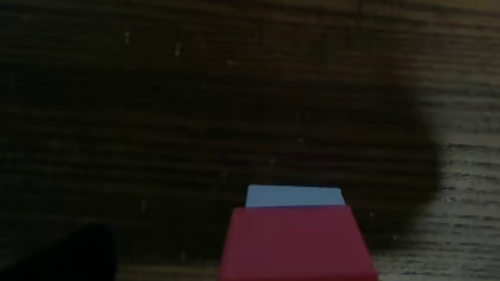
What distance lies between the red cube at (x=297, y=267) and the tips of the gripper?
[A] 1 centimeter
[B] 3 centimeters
[B]

